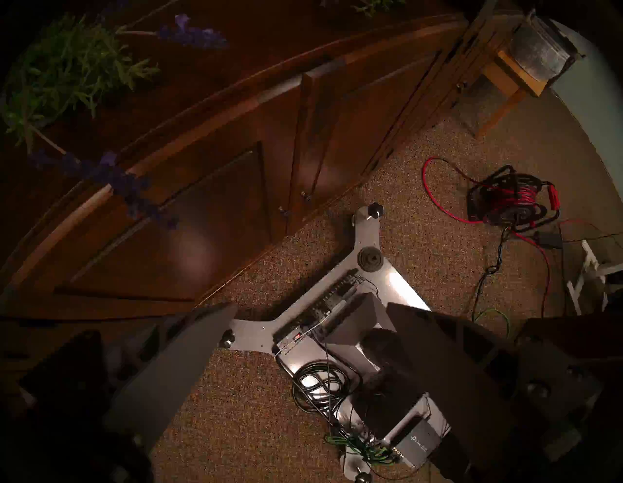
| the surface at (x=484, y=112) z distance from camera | 132 centimeters. |
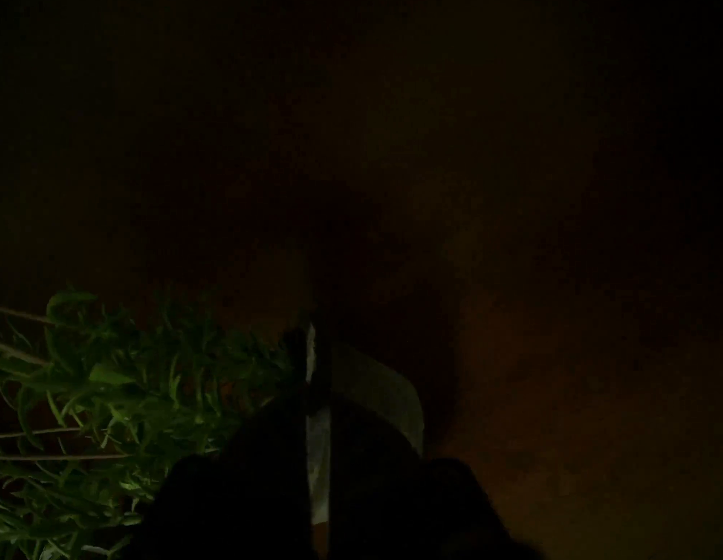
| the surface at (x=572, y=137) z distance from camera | 17 centimeters. |
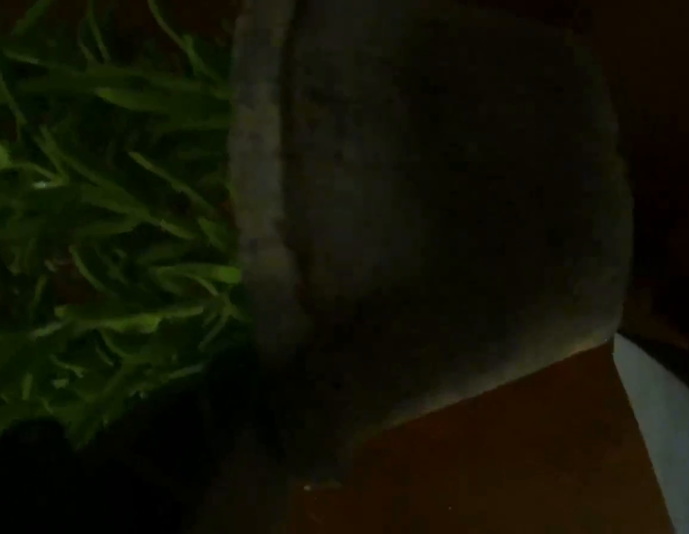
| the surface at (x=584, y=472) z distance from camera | 13 centimeters. |
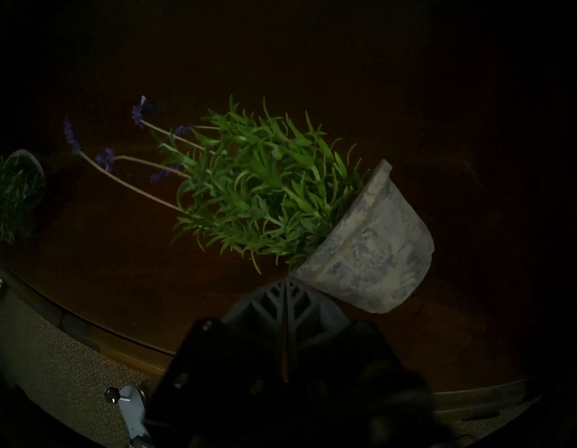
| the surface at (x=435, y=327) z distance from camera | 14 centimeters. |
